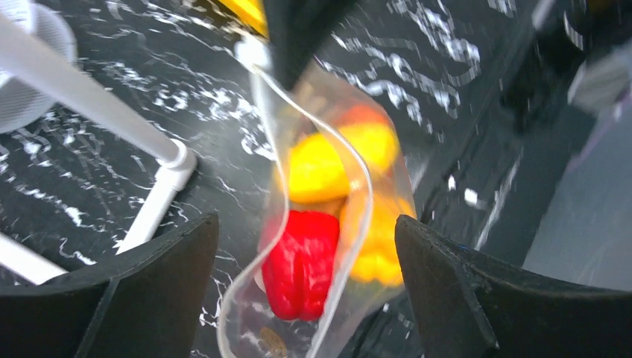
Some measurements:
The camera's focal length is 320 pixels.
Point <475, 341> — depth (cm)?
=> 7.8 cm.
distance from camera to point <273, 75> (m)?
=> 0.199 m.
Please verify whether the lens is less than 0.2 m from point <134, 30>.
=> No.
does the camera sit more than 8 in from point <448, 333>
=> No.
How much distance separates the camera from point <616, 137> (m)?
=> 0.403 m.
